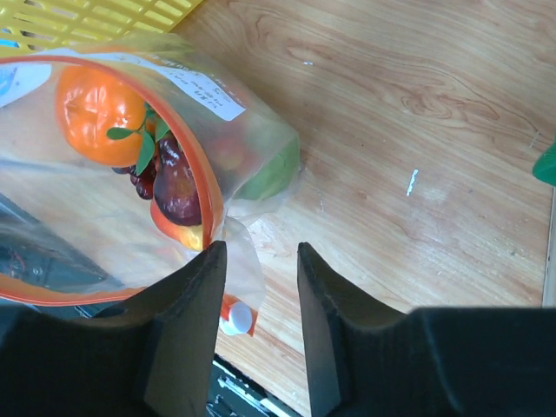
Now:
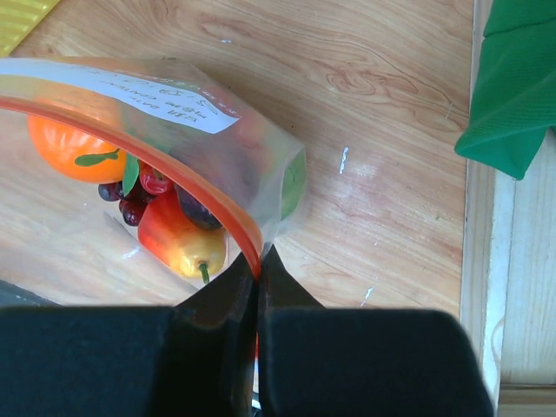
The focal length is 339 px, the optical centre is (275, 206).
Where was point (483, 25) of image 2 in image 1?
out of view
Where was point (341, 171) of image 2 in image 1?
[409, 193]
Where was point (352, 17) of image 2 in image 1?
[432, 43]
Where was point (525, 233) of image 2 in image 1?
out of view
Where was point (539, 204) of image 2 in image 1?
out of view
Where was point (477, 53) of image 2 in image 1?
out of view
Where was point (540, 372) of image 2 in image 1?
out of view
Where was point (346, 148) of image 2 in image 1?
[415, 171]
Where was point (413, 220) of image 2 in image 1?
[484, 252]
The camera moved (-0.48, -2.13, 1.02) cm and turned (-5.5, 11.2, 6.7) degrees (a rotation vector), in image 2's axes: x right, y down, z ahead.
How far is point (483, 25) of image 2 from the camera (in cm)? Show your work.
Match in image 1: out of view, so can't triangulate
Depth by eye ≈ 26.5 cm
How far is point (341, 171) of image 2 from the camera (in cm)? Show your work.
Match in image 1: (409, 193)
Lens distortion: small
With the camera's turn undone = (409, 193) rotated by (5.5, -11.2, -6.7) degrees = (334, 151)
Shift in y = 151 − 171 = -20 px
Pixels from centre = 151 − 206 = -55 px
Depth = (focal length × move down − pixels from centre × move ahead) / shift = (339 × (-2.13) − (-55) × 1.02) / (-20) = (-722.07 − (-56.1)) / (-20) = -665.97 / (-20) = 33.3 cm
